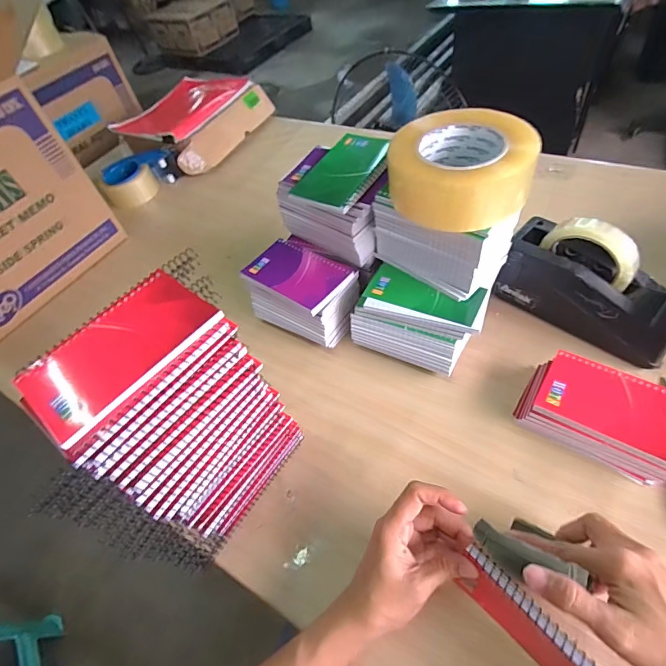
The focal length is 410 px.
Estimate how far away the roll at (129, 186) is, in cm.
86.7
